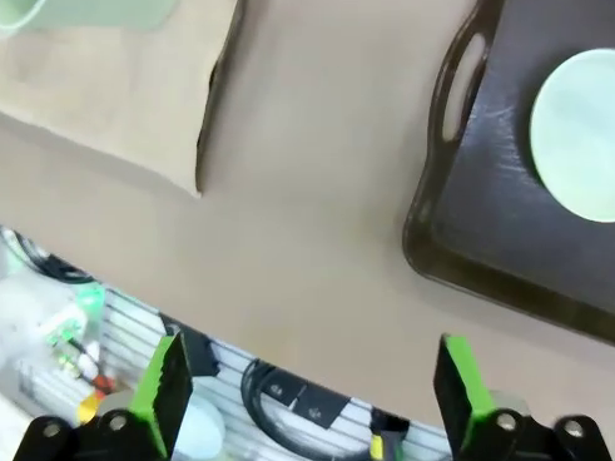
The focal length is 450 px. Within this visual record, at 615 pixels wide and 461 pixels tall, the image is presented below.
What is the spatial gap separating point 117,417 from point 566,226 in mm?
335

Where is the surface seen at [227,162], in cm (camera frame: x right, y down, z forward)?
(-6.8, -5.8, 37.9)

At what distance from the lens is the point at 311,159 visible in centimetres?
35.9

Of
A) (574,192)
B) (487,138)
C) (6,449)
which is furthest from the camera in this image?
(6,449)

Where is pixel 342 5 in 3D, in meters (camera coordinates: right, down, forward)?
(0.027, -0.170, 0.315)

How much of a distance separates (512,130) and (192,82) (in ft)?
0.830

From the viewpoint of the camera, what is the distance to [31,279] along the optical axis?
0.616m

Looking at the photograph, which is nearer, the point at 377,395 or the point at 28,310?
the point at 377,395

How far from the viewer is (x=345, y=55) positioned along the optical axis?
32.7 centimetres

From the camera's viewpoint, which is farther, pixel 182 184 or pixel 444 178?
pixel 182 184

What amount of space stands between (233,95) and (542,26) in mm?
250

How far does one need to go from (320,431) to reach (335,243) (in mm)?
379

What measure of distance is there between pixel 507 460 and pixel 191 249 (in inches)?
14.48

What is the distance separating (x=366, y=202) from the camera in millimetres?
357

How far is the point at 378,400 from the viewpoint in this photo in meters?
0.414

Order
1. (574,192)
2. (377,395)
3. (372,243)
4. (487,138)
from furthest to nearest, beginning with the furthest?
(377,395) → (372,243) → (487,138) → (574,192)

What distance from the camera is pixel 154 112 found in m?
0.363

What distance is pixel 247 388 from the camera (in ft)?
2.025

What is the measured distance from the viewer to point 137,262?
17.30 inches

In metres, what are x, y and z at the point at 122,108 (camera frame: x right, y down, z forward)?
(-0.166, -0.109, 0.374)

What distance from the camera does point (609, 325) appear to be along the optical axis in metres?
0.319

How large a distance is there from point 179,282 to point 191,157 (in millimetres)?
136
